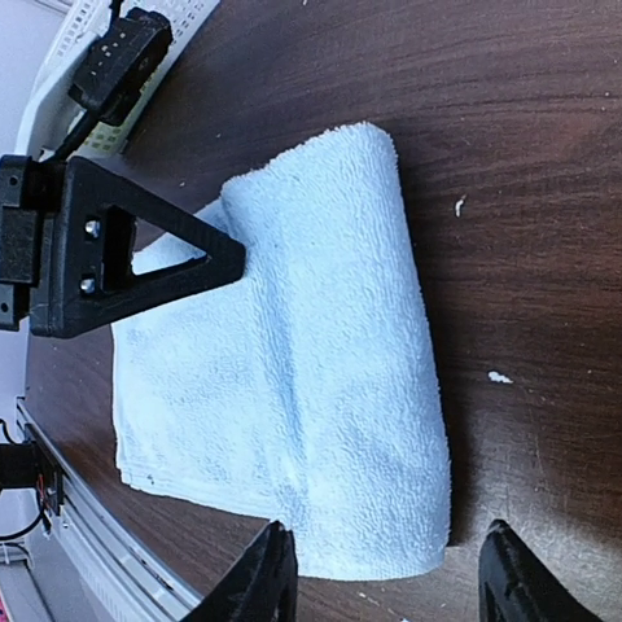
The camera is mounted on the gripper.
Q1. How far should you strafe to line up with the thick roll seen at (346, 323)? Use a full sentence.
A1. The lateral move that lines the hand up with the thick roll is 1.3 cm left.

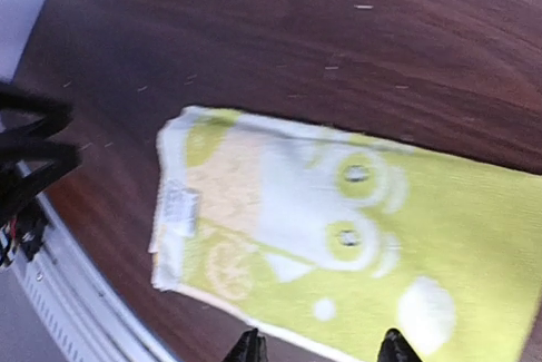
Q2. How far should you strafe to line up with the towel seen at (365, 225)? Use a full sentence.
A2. The lateral move that lines the hand up with the towel is 2.4 cm right.

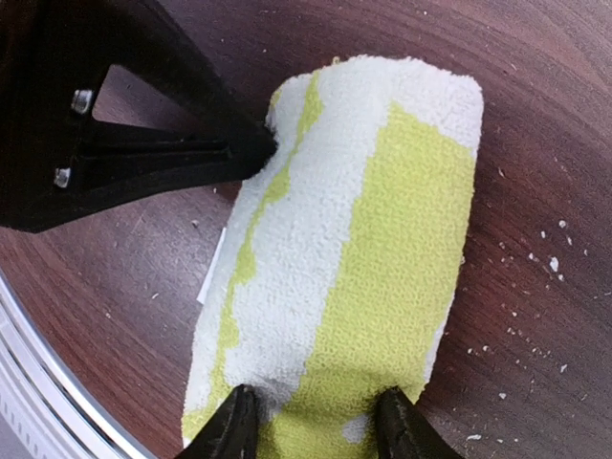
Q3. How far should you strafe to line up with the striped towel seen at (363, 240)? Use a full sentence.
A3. The lateral move that lines the hand up with the striped towel seen at (363, 240) is 1.1 cm right.

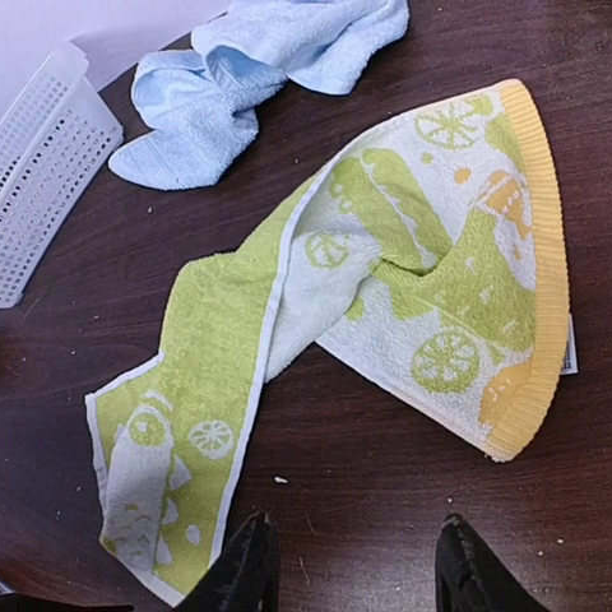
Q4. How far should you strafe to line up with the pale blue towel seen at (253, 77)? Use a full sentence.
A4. The lateral move that lines the hand up with the pale blue towel seen at (253, 77) is 7.8 cm left.

